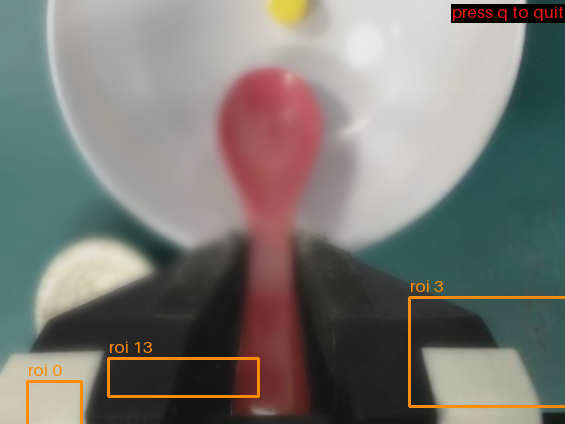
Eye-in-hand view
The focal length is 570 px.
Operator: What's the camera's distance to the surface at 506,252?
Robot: 241 mm
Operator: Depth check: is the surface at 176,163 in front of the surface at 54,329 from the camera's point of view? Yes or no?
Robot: no
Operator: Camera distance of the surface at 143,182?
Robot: 203 mm
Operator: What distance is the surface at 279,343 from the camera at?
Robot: 144 mm
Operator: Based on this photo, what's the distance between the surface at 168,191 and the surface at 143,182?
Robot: 9 mm
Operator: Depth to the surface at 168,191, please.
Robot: 206 mm
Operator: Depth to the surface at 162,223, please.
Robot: 194 mm
